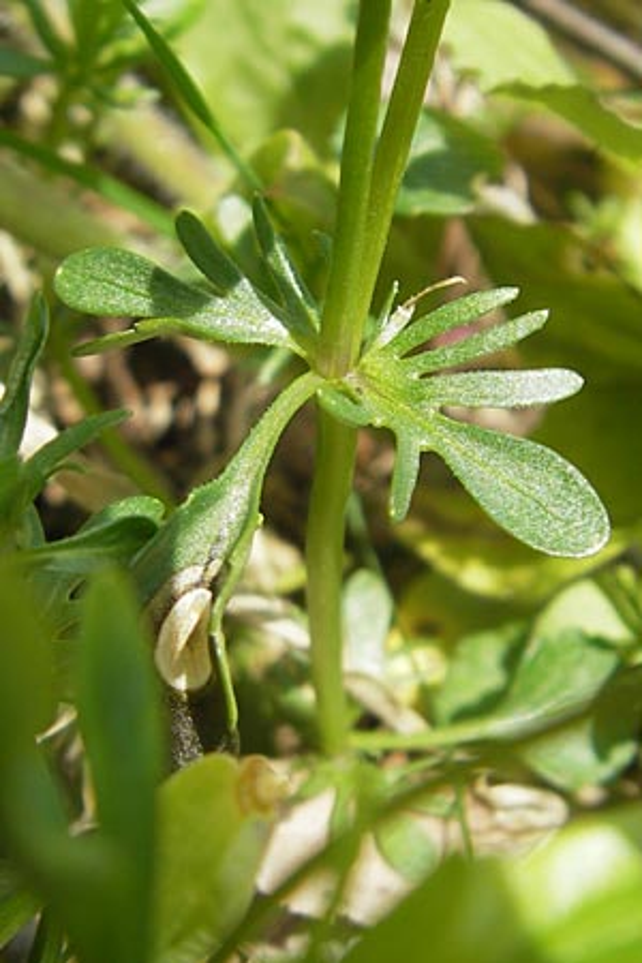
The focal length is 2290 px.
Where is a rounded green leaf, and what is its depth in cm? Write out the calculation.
Position in the image: (523, 486)
Edge pixels: (426, 424), (604, 542)
Apparent span = sqrt((604 - 426)^2 + (542 - 424)^2) = 214 px
True span ≈ 1.6 cm
Depth = focal length * true span / apparent span = 2290 * 1.6 / 214 = 17.1 cm
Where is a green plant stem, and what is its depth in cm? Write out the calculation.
Position in the image: (328, 576)
Edge pixels: (328, 752), (332, 418)
Apparent span = sqrt((332 - 328)^2 + (752 - 418)^2) = 334 px
True span ≈ 2.7 cm
Depth = focal length * true span / apparent span = 2290 * 2.7 / 334 = 18.5 cm
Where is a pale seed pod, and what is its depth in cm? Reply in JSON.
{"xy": [187, 643], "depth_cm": 16.8}
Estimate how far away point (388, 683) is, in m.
0.228
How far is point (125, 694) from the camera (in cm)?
12.2
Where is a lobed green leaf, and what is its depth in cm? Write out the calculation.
Position in the image: (163, 300)
Edge pixels: (56, 274), (287, 332)
Apparent span = sqrt((287 - 56)^2 + (332 - 274)^2) = 238 px
True span ≈ 1.8 cm
Depth = focal length * true span / apparent span = 2290 * 1.8 / 238 = 17.3 cm
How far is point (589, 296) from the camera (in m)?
0.244
